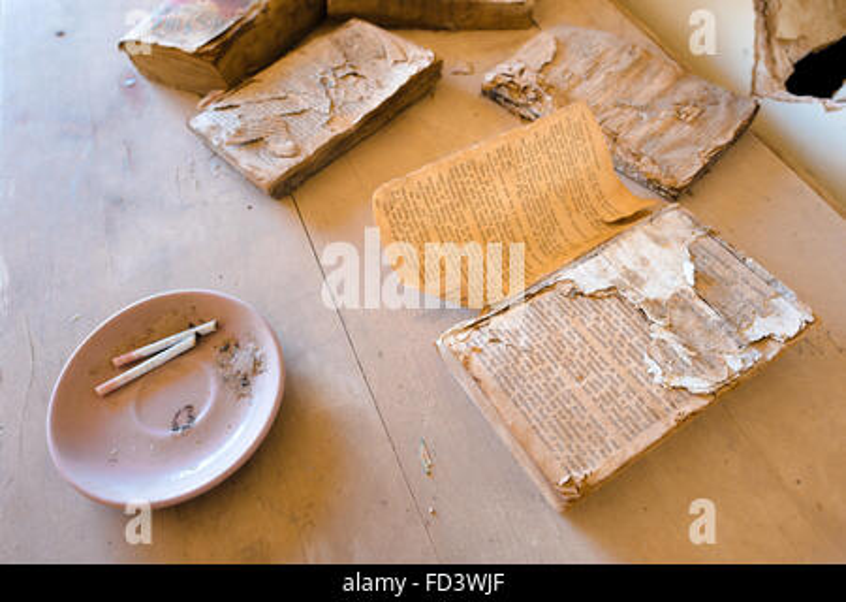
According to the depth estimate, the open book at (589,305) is 41cm from the camera.
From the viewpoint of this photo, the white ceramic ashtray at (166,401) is 41cm away.
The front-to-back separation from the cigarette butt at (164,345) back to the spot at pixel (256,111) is 9cm.
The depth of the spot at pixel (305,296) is 45cm.
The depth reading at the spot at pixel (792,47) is 49cm.
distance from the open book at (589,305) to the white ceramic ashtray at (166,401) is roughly 24cm
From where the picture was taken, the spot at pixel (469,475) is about 39cm away.
